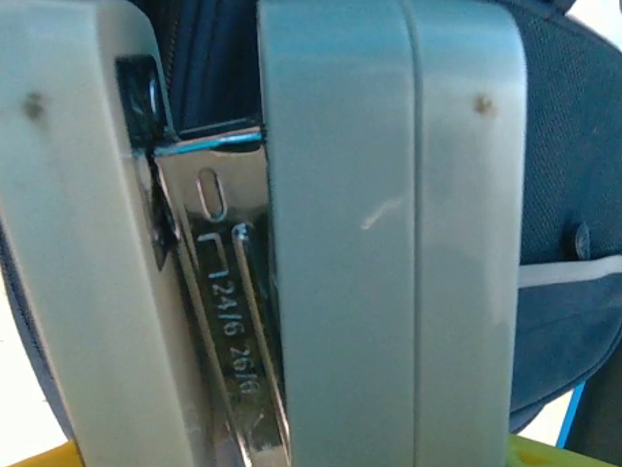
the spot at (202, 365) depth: 68 millimeters
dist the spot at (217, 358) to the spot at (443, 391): 28 millimeters
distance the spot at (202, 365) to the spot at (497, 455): 39 millimeters
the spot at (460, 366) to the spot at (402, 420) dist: 10 millimeters
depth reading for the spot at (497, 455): 65 millimeters
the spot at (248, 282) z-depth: 64 millimeters
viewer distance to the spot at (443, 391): 62 millimeters
